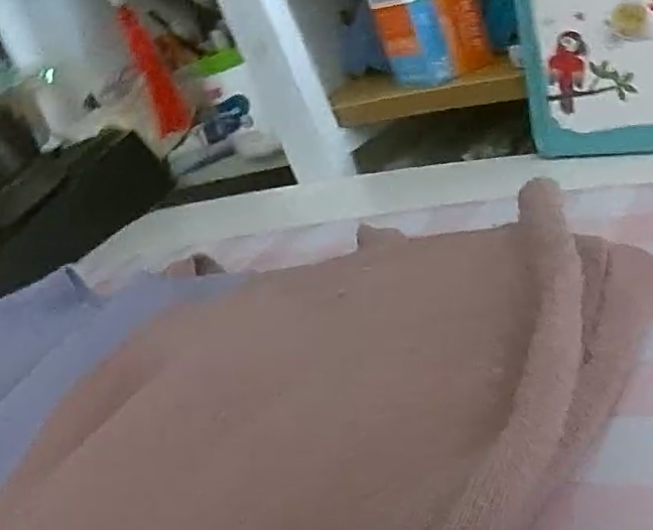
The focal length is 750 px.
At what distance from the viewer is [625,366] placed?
0.685ft

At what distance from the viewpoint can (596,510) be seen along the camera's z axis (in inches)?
6.60

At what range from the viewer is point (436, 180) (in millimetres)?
425

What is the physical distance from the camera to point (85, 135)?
744 mm

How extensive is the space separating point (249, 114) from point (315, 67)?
0.352 feet

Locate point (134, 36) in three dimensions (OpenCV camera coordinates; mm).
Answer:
(-160, -193, 596)

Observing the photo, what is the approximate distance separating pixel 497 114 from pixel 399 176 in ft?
0.32

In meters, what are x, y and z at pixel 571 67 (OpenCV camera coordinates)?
(0.124, -0.106, 0.368)

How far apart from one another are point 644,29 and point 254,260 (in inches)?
9.54

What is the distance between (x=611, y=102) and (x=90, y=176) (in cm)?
44.4

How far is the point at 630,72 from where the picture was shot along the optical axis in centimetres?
34.7

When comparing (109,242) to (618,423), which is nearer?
(618,423)

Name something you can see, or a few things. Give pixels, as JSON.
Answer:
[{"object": "pink fleece garment", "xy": [257, 444]}]

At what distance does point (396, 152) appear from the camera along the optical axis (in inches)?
20.95

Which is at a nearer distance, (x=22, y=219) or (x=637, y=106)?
(x=637, y=106)

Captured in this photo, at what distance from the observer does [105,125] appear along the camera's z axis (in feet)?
2.39

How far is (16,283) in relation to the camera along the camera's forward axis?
571mm

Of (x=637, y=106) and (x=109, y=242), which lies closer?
(x=637, y=106)
